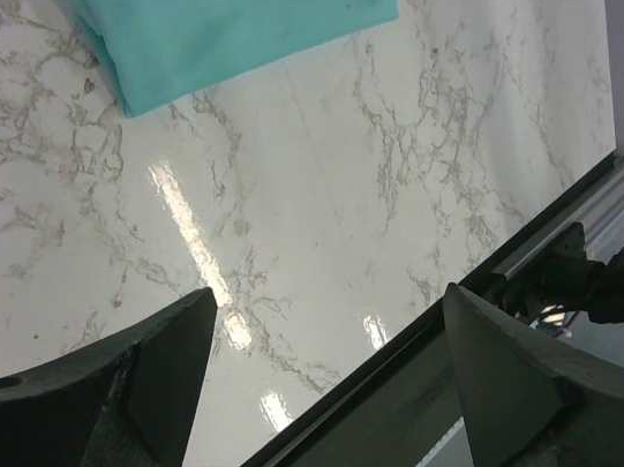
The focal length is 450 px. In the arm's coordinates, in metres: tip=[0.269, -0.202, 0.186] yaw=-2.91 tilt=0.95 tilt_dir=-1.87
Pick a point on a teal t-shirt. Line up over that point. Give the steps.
Teal t-shirt: at (222, 14)
Where the gripper would land: (169, 246)
Gap right in the picture ≈ 0.030 m
Gap up in the picture ≈ 0.145 m
Picture right, in the arm's axes = (cos(yaw), sin(yaw)) = (cos(-2.91), sin(-2.91)) = (-0.973, -0.230)
Picture up, in the arm's axes = (-sin(yaw), cos(yaw)) = (0.230, -0.973)
Move = gap right × picture right + gap up × picture up = 0.030 × (-0.973, -0.230) + 0.145 × (0.230, -0.973) = (0.004, -0.148) m
Target = tip + move = (0.269, -0.202) + (0.004, -0.148) = (0.273, -0.350) m
Distance to move = √(0.004² + (-0.148)²) = 0.148 m
Lined up before moving (within 0.02 m)? 0.148 ≥ 0.02, so no
